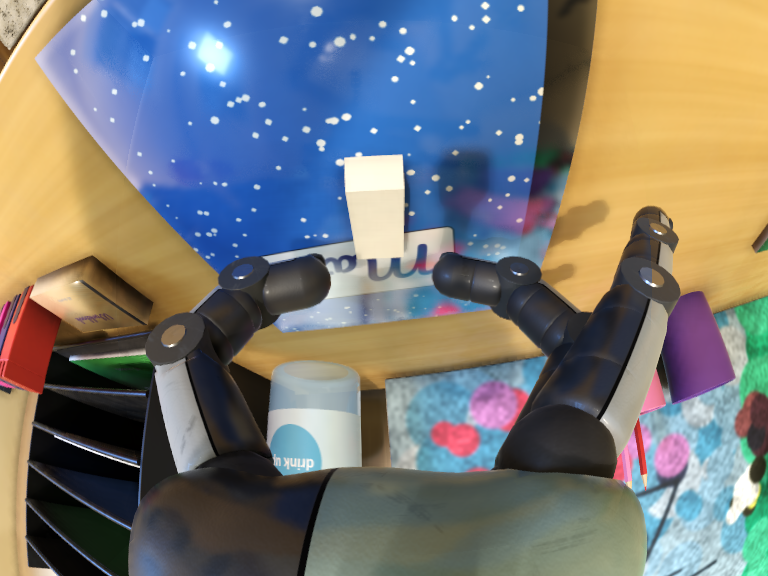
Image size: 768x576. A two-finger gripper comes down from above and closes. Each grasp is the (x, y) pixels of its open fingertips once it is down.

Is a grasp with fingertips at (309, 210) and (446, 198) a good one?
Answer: Yes

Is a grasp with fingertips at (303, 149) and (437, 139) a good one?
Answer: No

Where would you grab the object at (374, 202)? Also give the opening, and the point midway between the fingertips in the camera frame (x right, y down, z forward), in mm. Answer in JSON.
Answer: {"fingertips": [[326, 211], [427, 207]], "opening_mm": 44, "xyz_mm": [-3, -34, 144]}

